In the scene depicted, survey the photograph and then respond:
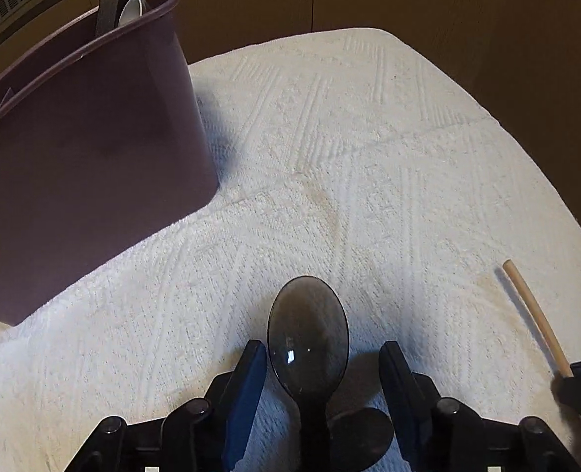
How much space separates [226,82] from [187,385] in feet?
0.68

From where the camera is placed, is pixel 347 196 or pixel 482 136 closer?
pixel 347 196

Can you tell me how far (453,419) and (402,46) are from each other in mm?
305

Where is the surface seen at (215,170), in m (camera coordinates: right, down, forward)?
(-0.040, -0.035, 0.157)

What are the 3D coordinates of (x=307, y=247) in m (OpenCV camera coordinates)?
(0.008, 0.006, 0.143)

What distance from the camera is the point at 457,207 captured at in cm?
15.2

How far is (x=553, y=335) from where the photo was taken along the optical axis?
0.343 ft

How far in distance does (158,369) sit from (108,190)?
0.266 feet

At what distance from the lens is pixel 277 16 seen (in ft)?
1.60

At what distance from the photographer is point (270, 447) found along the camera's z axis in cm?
10.3

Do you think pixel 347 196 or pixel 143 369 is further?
pixel 347 196

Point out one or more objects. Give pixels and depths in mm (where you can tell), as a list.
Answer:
- white towel (375, 181): 160 mm
- dark translucent plastic spoon (309, 344): 111 mm
- maroon utensil holder (68, 156)

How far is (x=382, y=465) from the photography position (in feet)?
0.31

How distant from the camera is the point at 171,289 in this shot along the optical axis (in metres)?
0.14

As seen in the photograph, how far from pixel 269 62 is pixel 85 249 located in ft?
0.64

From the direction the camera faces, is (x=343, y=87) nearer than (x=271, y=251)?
No

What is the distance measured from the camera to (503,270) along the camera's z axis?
13.3 centimetres

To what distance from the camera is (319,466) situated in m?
0.09
